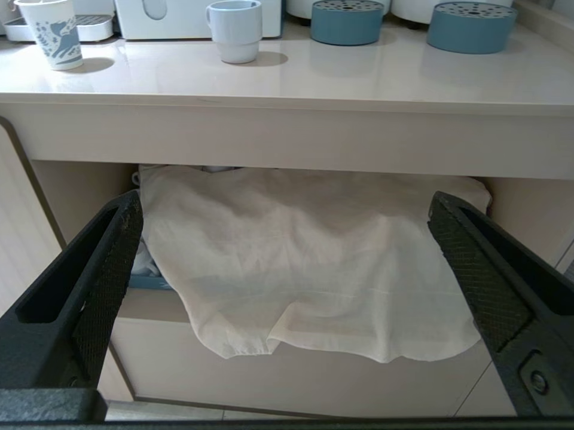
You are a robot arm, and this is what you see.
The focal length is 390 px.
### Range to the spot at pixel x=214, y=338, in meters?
0.789 meters

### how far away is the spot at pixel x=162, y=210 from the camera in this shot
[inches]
31.2 inches

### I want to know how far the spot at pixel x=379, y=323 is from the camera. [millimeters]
773 millimeters

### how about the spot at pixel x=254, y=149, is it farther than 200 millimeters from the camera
yes

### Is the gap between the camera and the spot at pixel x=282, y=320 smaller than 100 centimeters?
yes

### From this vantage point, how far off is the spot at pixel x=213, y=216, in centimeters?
78.7 centimeters

